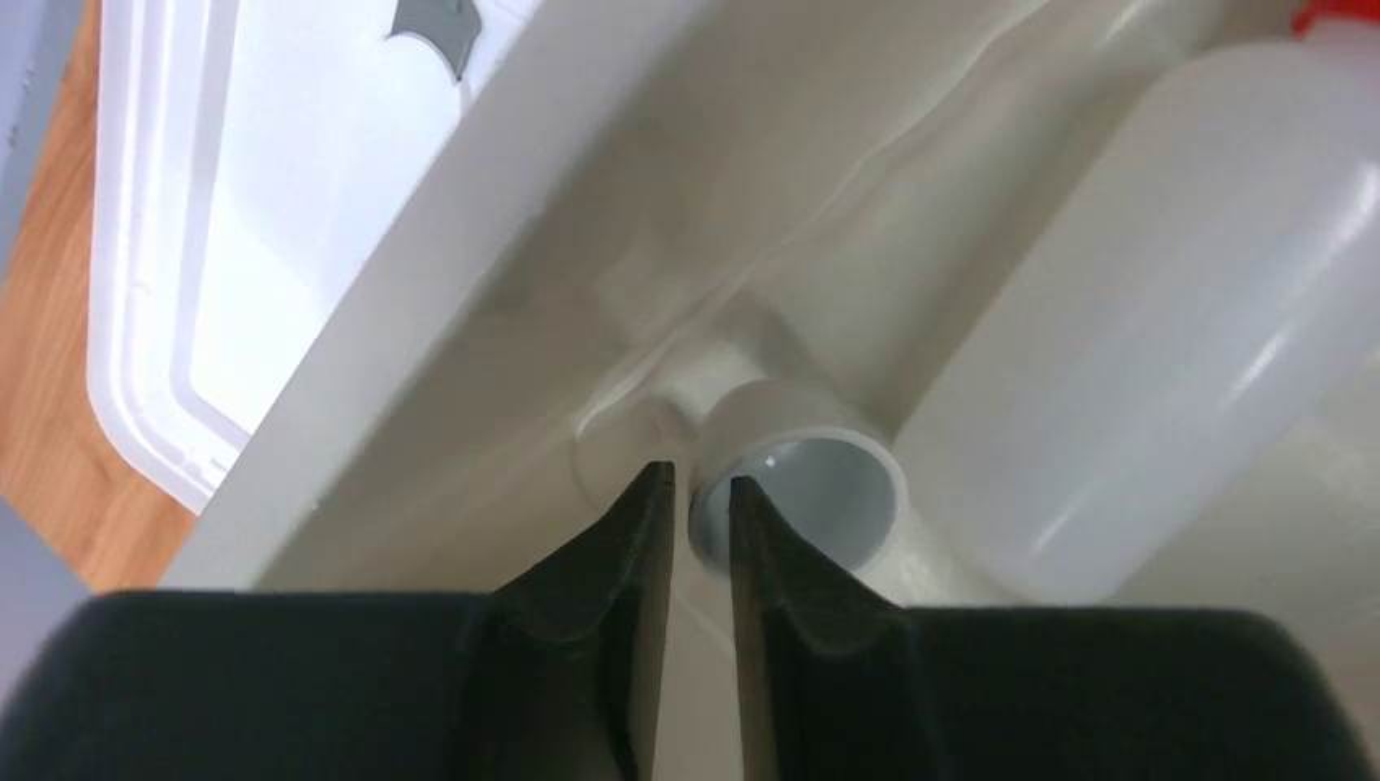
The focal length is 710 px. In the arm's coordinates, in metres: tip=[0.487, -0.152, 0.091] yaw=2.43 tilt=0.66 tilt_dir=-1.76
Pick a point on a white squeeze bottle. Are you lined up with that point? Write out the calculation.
White squeeze bottle: pixel (1180, 318)
Going straight down, the gripper lands at: (783, 397)
Gap right in the image: about 0.091 m
Gap up in the image: about 0.035 m
Image right, in the arm's axes = (cos(yaw), sin(yaw)) = (cos(2.43), sin(2.43)) = (-0.757, 0.653)
Image up, in the arm's axes = (-sin(yaw), cos(yaw)) = (-0.653, -0.757)
Move = gap right * image right + gap up * image up = 0.091 * (-0.757, 0.653) + 0.035 * (-0.653, -0.757) = (-0.092, 0.033) m
New position = tip + move = (0.487, -0.152) + (-0.092, 0.033) = (0.395, -0.119) m
Length of the move = sqrt((-0.092)^2 + 0.033^2) = 0.098 m
Lined up (within 0.02 m)? 0.098 >= 0.02, so no
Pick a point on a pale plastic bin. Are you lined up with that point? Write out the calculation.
Pale plastic bin: pixel (280, 114)
Going straight down, the gripper lands at: (783, 397)
Gap right in the image: about -0.178 m
Gap up in the image: about 0.081 m
Image right, in the arm's axes = (cos(yaw), sin(yaw)) = (cos(2.43), sin(2.43)) = (-0.757, 0.653)
Image up, in the arm's axes = (-sin(yaw), cos(yaw)) = (-0.653, -0.757)
Move = gap right * image right + gap up * image up = -0.178 * (-0.757, 0.653) + 0.081 * (-0.653, -0.757) = (0.082, -0.178) m
New position = tip + move = (0.487, -0.152) + (0.082, -0.178) = (0.569, -0.330) m
Length of the move = sqrt(0.082^2 + (-0.178)^2) = 0.196 m
Lined up (within 0.02 m)? 0.196 >= 0.02, so no
